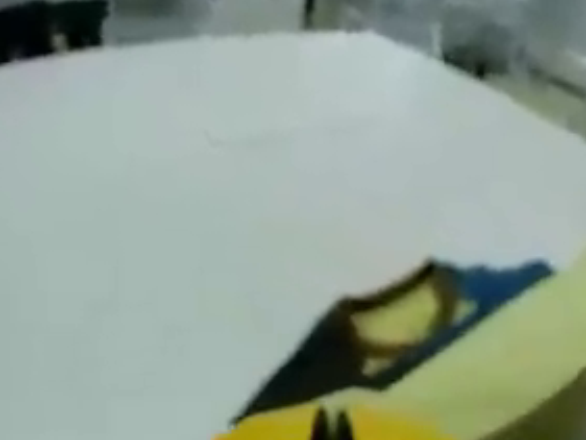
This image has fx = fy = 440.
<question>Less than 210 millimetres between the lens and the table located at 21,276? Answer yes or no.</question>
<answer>No</answer>
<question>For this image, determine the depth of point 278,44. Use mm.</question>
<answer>Roughly 1074 millimetres</answer>
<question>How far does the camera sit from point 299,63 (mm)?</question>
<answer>Roughly 962 millimetres</answer>
